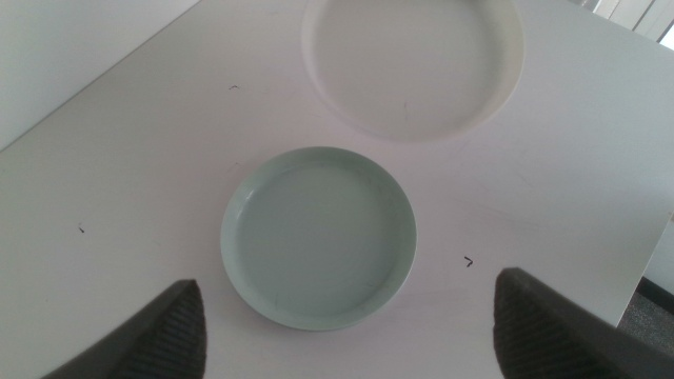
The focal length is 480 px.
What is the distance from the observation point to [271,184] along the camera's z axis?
517 millimetres

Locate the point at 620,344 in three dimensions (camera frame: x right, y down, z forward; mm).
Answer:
(47, 26, 80)

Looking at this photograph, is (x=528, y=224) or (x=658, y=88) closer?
(x=528, y=224)

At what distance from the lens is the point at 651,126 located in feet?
1.786

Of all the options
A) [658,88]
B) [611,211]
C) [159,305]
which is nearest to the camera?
[159,305]

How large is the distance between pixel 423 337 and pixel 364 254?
0.312 ft

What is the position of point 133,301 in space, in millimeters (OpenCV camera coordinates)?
(-198, 104, 455)

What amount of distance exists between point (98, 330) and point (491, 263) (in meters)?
0.375

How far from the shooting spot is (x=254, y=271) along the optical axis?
1.515ft

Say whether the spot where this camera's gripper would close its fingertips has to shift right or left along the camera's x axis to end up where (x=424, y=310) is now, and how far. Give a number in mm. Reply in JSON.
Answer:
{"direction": "right", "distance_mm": 73}

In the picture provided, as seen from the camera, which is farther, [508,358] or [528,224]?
[528,224]

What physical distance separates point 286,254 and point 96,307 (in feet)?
0.605

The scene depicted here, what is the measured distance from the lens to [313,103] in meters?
0.578

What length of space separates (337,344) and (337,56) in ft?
1.190

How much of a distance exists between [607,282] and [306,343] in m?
0.288

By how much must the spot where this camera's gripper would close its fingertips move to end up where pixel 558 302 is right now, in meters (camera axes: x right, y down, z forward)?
(0.040, -0.006, -0.023)

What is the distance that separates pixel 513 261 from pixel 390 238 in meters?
0.121

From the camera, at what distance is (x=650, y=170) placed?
1.689ft

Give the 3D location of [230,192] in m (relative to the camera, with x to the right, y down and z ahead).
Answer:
(-0.121, 0.000, 0.515)

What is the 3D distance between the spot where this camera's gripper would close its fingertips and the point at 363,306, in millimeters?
325

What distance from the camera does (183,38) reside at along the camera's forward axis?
25.12 inches

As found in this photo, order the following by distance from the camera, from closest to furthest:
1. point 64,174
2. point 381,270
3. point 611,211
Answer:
1. point 381,270
2. point 611,211
3. point 64,174

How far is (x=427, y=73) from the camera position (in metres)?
0.591

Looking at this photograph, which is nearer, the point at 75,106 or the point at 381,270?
the point at 381,270

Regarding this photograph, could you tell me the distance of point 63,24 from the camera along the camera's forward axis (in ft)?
1.628

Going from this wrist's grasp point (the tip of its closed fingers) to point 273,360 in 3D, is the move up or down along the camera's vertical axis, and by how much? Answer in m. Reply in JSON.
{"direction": "down", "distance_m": 0.121}

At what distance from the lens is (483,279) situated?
45.7 centimetres
